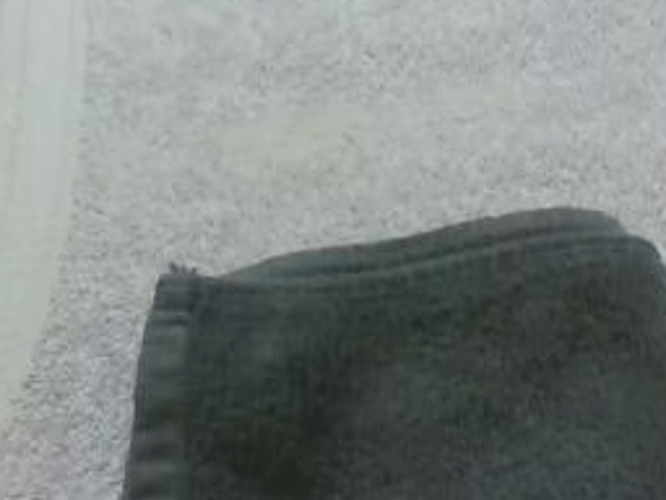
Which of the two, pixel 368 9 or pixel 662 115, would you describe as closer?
pixel 662 115

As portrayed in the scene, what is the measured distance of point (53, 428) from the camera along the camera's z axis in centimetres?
42.9

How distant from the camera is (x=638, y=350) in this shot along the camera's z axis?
37.3cm

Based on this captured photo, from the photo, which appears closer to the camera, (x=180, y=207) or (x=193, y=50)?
(x=180, y=207)

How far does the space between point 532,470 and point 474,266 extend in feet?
0.205

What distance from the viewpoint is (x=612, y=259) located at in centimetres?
39.2

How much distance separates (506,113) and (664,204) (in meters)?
0.063

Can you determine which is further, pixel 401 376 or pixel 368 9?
pixel 368 9

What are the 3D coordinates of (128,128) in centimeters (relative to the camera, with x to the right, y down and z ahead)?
(-6.6, -3.9, 51.2)

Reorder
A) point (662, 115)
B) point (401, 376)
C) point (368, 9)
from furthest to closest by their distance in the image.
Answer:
point (368, 9)
point (662, 115)
point (401, 376)

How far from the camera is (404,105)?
0.489 meters

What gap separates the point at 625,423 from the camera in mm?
359

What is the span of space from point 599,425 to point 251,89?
19.6 centimetres

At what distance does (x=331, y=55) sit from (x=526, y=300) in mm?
153

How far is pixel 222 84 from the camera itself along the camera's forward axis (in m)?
0.516

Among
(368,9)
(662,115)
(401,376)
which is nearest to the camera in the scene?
(401,376)

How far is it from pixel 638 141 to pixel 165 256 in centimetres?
14.2

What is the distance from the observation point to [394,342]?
1.290 ft

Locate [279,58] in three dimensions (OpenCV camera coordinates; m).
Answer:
(-0.017, -0.063, 0.519)

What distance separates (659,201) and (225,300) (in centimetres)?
12.6

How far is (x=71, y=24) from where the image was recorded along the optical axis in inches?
22.01

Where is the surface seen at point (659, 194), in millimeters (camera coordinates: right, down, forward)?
(91, -16, 439)

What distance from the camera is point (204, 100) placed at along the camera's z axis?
513 millimetres
